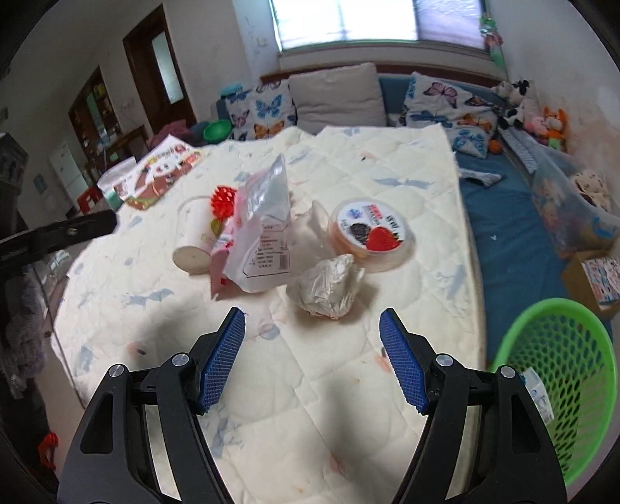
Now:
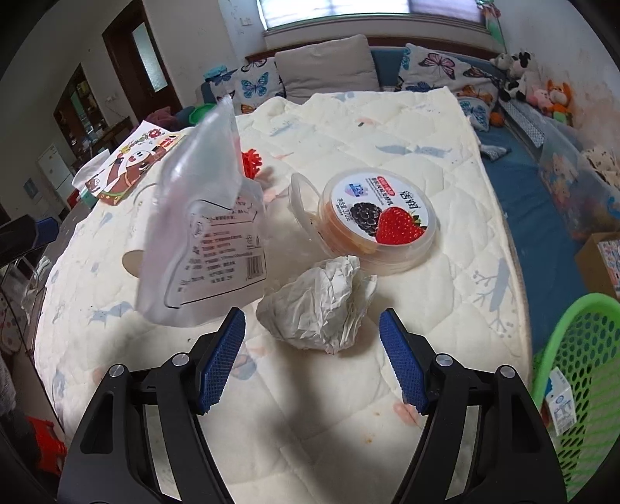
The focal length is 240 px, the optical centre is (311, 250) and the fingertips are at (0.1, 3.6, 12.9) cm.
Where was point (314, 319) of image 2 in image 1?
[325, 289]
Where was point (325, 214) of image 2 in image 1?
[332, 229]
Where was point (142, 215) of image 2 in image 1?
[192, 221]
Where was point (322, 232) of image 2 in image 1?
[330, 241]
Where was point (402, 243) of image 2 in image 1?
[385, 250]
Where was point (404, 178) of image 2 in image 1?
[391, 206]
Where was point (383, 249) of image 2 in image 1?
[371, 254]
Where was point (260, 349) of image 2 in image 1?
[283, 319]
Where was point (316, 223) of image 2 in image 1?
[326, 235]
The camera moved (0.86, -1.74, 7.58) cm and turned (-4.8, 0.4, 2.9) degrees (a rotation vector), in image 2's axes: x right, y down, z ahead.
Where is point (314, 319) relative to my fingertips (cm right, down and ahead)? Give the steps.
Same point in image 1: (325, 289)
Lens distortion: small
Without the rotation = (325, 289) rotated by (4.8, -0.4, -2.9) degrees = (325, 268)
Disparity in y = 268 − 319 = -51 px
Pixels from centre = 268 − 250 = 18 px
Depth = (focal length × move down − pixels from centre × move ahead) ÷ disparity = (240 × (-1.74) − 18 × 7.58) ÷ (-51) = (-417.6 − 136.44) ÷ (-51) = -554.04 ÷ (-51) = 10.9 cm
Right of the camera = (x − centre x) × depth ÷ focal length = (314 − 311) × 10.9 ÷ 240 = 0.1 cm
Down from the camera = (y − centre y) × depth ÷ focal length = (319 − 250) × 10.9 ÷ 240 = 3.1 cm
From the fingertips = (right, down, depth) − fingertips = (0.1, 3.1, 10.9) − (0.1, 3.6, 12.9) = (0.0, -0.5, -2.0) cm
Between the fingers? yes
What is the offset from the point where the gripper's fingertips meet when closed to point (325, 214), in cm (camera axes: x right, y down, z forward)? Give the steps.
Same point in image 1: (332, 229)
Lens distortion: small
Without the rotation = (332, 229) rotated by (4.8, -0.4, -2.9) degrees = (329, 208)
Disparity in y = 208 − 214 = -6 px, too small to triangulate
Depth by eye ≈ 16.4 cm
Right of the camera = (x − centre x) × depth ÷ focal length = (325 − 311) × 16.4 ÷ 240 = 1.0 cm
Down from the camera = (y − centre y) × depth ÷ focal length = (214 − 250) × 16.4 ÷ 240 = -2.5 cm
From the fingertips = (right, down, depth) − fingertips = (1.0, -2.5, 16.4) − (0.1, 3.6, 12.9) = (0.9, -6.1, 3.5) cm
Between the fingers? no
